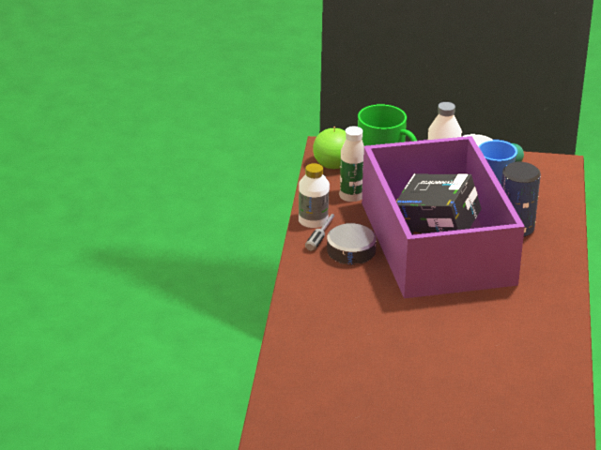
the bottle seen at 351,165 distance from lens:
10 ft
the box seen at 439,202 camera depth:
9 ft
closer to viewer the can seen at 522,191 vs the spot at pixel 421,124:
the can seen at 522,191
